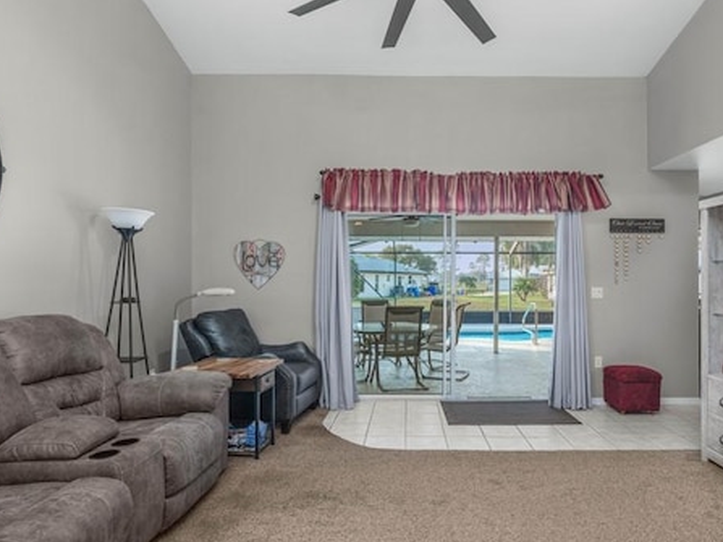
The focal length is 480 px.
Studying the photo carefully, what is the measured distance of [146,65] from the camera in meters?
4.35

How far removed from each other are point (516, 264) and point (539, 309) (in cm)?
104

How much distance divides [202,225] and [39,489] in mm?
3601

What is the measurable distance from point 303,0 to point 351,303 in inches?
112

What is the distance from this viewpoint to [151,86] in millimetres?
4436

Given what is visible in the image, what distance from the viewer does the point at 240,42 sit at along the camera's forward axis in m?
4.81

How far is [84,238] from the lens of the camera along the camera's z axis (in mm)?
3477

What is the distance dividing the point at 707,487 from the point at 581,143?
139 inches

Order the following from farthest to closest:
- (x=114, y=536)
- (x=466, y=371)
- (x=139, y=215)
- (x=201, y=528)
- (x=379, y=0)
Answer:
(x=466, y=371)
(x=379, y=0)
(x=139, y=215)
(x=201, y=528)
(x=114, y=536)

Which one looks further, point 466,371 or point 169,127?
point 466,371

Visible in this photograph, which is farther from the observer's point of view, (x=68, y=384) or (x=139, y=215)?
(x=139, y=215)

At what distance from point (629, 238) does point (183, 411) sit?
4.52 meters

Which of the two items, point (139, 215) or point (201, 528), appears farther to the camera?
point (139, 215)

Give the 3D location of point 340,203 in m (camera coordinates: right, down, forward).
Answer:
(-0.19, -0.70, 4.98)

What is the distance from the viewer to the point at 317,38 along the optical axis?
15.3 feet

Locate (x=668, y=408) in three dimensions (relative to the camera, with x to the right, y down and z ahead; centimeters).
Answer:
(316, 141, 452)

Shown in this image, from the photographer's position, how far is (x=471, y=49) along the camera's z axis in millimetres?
4636

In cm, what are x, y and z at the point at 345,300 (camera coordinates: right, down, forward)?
(-14, 30, 499)

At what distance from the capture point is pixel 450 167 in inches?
199

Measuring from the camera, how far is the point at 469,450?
3.55 m

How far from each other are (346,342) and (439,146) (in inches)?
90.2

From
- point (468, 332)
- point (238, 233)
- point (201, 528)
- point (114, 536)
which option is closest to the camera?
point (114, 536)

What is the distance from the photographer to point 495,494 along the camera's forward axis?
278 cm
